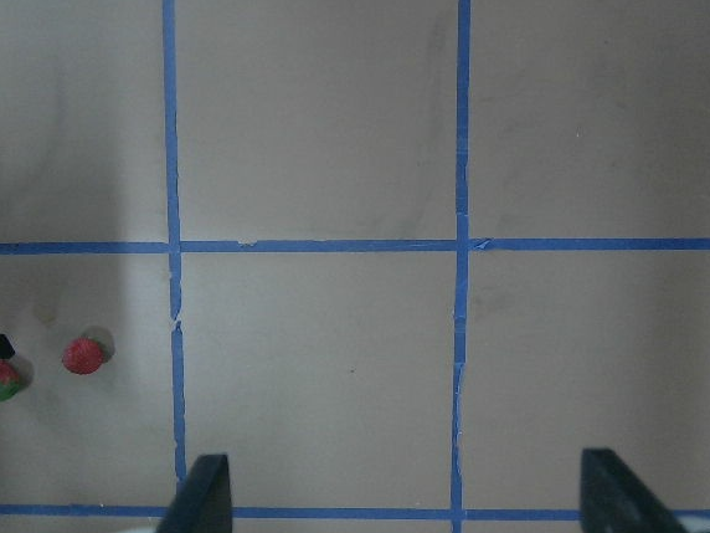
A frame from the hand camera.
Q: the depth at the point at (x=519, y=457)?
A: 50.2 cm
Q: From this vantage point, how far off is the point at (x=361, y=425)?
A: 50.3 cm
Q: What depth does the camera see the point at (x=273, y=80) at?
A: 47.2 cm
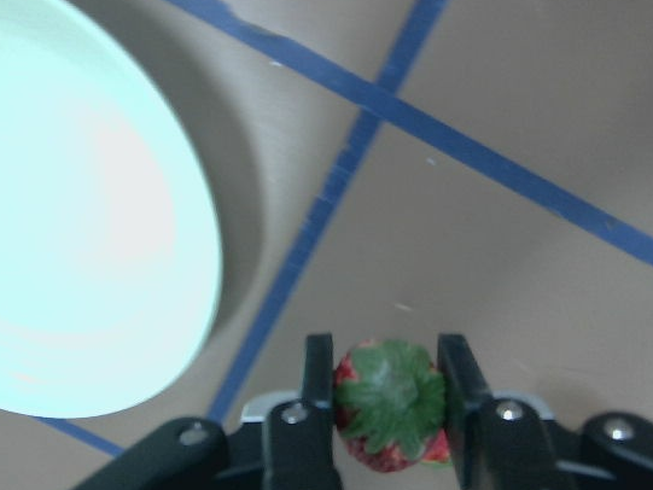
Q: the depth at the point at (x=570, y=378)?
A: 24.6 cm
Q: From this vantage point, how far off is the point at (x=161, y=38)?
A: 21.2 cm
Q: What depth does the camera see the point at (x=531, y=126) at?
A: 20.3 cm
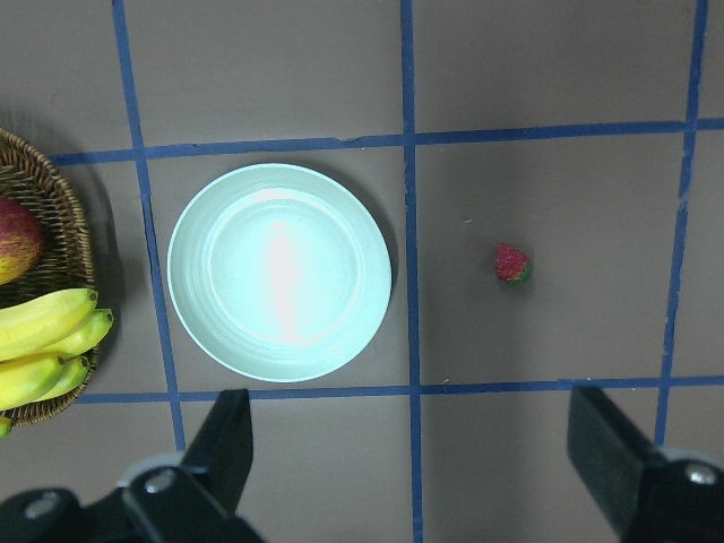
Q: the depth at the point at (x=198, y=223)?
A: 46.1 cm
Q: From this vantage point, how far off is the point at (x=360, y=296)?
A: 48.0 cm
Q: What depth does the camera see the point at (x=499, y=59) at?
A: 43.9 cm
